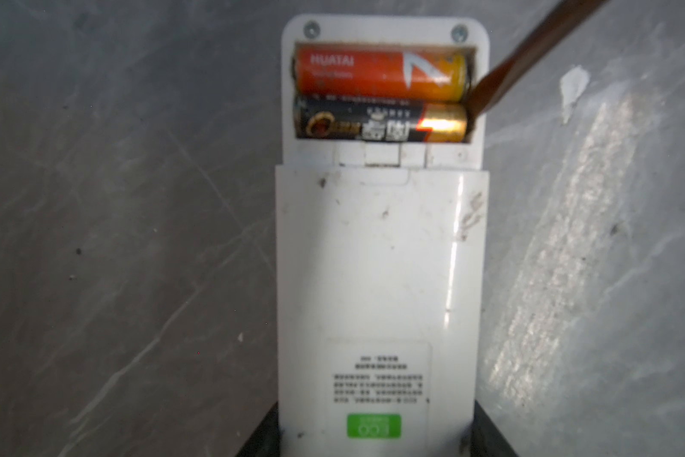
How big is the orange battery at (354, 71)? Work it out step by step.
Physical size ≈ 4.3 cm
Opposite edges: (293, 68), (468, 77)
Size in the image = √((468 − 293)² + (77 − 68)²) = 175 px
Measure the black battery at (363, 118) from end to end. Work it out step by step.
Physical size ≈ 4.3 cm
Opposite edges: (294, 115), (466, 123)
Size in the image = √((466 − 294)² + (123 − 115)²) = 172 px
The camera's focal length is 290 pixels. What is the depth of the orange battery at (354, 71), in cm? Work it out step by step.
Depth = focal length × physical size / size in the image = 290 × 4.3 / 175 = 7.1 cm
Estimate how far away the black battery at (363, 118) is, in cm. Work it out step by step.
Depth = focal length × physical size / size in the image = 290 × 4.3 / 172 = 7.2 cm
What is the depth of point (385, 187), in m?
0.071
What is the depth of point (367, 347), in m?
0.076
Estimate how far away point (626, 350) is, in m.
0.087
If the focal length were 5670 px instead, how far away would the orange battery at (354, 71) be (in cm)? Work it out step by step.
Depth = focal length × physical size / size in the image = 5670 × 4.3 / 175 = 139.3 cm
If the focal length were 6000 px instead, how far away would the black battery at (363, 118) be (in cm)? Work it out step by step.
Depth = focal length × physical size / size in the image = 6000 × 4.3 / 172 = 150.0 cm
